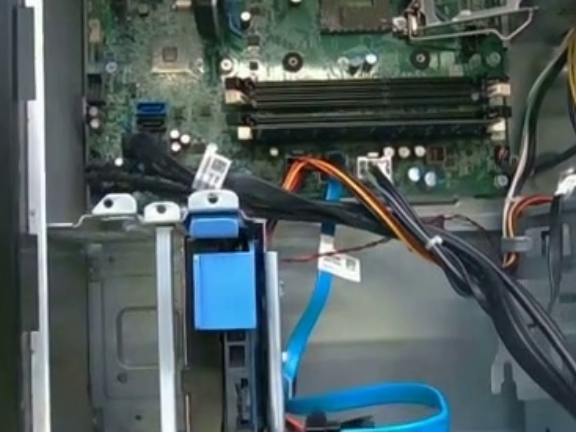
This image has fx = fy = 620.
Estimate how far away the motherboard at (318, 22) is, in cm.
35.0
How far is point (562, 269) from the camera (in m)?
0.304
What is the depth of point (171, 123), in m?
0.357
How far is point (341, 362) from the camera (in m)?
0.372
